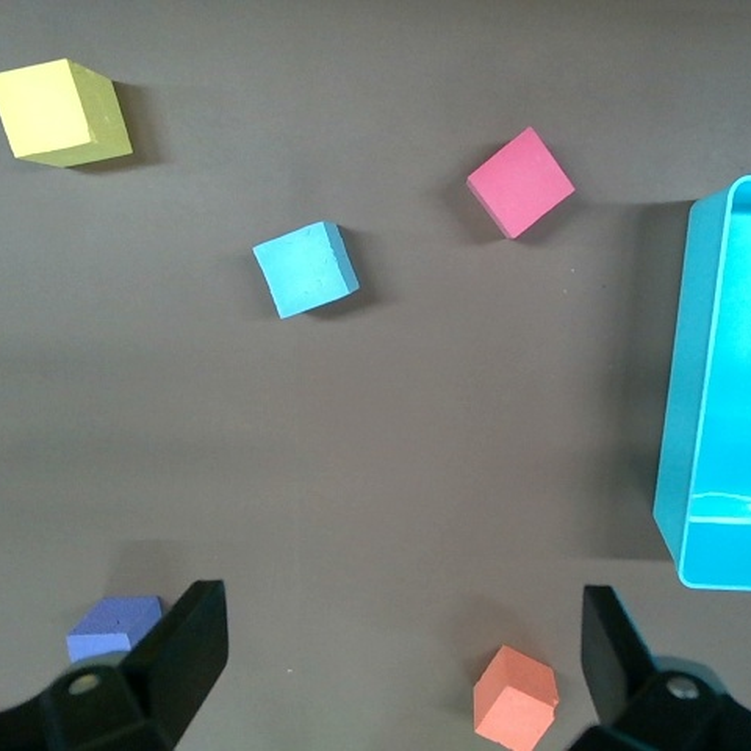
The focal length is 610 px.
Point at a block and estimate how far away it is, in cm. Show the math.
Location: (58, 108)
Edges: (48, 63), (71, 165)
Apparent span = √((71 − 48)² + (165 − 63)²) = 105 px
True span ≈ 7.6 cm
Depth = focal length × true span / apparent span = 610 × 7.6 / 105 = 44.2 cm
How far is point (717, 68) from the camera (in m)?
0.49
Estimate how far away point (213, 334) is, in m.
0.55
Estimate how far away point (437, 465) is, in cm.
57.3
